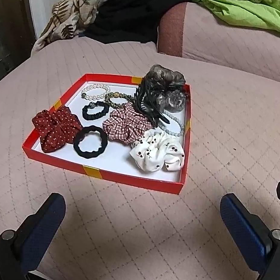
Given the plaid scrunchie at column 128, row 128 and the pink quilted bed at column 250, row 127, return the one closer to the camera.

The plaid scrunchie is closer.

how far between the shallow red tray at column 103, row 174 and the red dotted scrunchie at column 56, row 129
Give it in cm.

About 11.0 cm.

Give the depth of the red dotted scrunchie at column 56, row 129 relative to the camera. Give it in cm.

Around 27.7 cm.

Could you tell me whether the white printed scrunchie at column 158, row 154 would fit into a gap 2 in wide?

No

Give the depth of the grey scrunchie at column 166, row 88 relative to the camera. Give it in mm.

That's 372 mm.

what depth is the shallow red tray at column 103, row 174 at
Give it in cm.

The camera is 25.1 cm from the shallow red tray at column 103, row 174.

